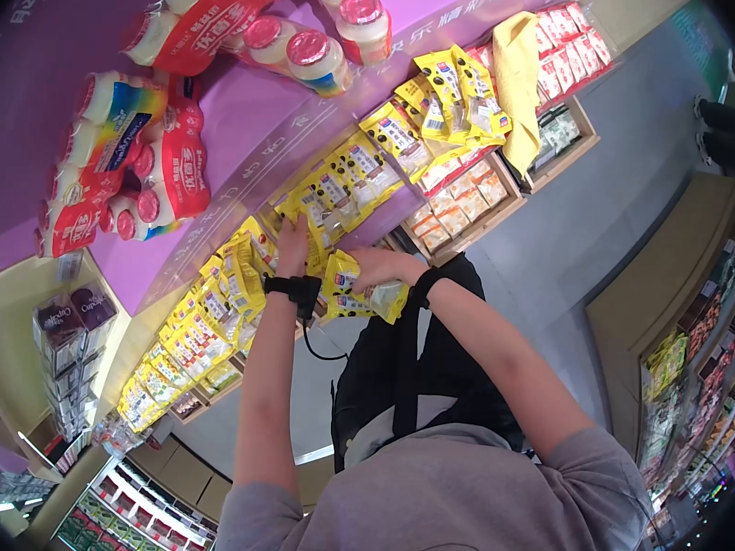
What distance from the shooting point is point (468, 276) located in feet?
2.32

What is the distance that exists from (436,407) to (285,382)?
20.7 centimetres

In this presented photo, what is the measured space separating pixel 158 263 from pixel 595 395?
208.2cm

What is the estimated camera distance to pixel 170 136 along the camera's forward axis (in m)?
0.20

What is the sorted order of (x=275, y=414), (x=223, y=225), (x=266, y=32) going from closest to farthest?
(x=266, y=32) → (x=275, y=414) → (x=223, y=225)

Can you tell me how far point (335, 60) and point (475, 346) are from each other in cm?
33.1

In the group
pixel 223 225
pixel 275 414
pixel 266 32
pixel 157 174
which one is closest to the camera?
pixel 266 32

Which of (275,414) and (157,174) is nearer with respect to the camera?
(157,174)

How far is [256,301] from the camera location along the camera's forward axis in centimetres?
48.8

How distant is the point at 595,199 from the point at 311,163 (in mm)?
1207

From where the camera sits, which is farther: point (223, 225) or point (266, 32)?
point (223, 225)

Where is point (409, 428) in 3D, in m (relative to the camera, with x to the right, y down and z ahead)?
(0.057, 0.203, 0.338)

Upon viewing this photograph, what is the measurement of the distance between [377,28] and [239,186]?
25.4cm

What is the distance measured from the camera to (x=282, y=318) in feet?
1.20

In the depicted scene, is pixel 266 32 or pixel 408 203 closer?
pixel 266 32

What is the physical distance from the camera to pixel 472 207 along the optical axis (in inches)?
29.55

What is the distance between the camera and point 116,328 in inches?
14.57

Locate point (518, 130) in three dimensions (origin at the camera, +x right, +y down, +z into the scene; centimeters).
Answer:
(24.8, -23.2, 37.1)

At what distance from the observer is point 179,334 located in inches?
23.72

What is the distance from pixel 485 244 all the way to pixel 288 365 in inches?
39.30

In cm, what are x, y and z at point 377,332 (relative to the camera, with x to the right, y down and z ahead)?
(2.1, 11.8, 58.7)

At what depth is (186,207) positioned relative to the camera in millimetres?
243

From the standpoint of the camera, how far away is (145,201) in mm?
198
